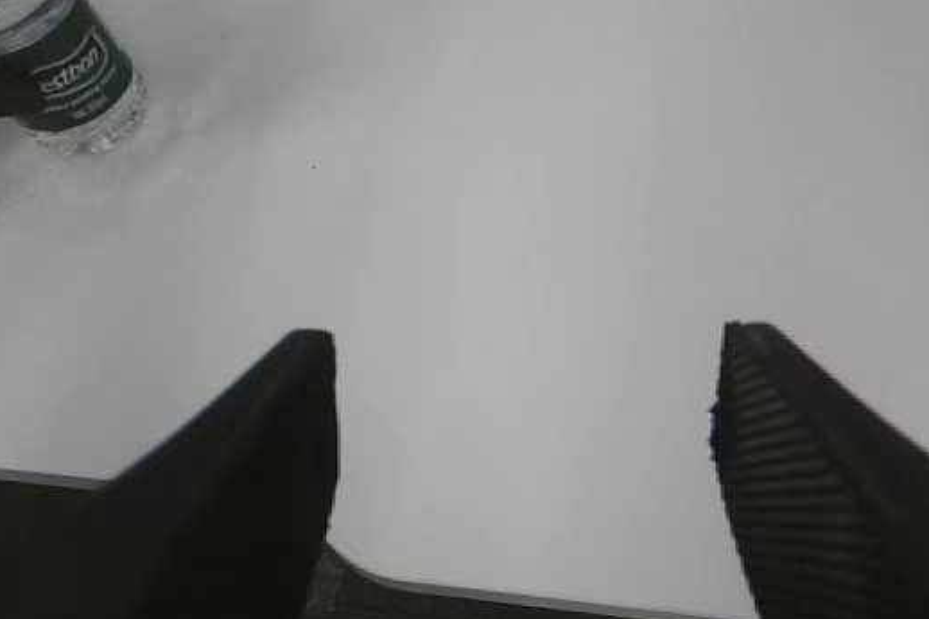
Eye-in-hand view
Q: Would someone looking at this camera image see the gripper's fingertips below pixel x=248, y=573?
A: No.
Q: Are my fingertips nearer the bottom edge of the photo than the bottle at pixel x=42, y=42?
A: Yes.
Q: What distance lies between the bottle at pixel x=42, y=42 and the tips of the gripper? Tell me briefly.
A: Close to 13.0 in.
